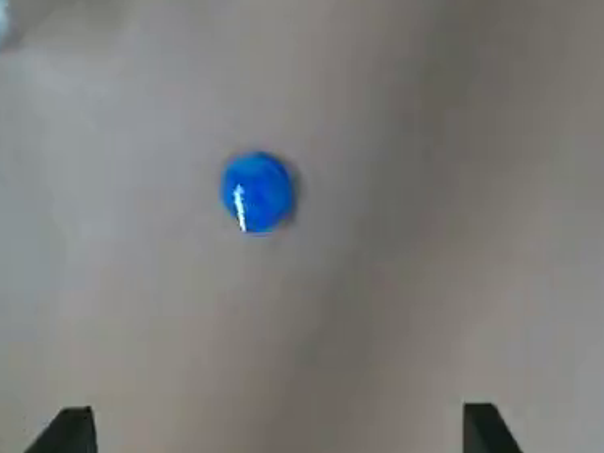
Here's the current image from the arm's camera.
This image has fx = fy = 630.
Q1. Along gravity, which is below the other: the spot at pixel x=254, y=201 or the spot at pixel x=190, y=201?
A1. The spot at pixel x=190, y=201

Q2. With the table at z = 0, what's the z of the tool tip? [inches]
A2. 14.5 inches

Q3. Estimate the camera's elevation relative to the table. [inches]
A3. 20.1 inches

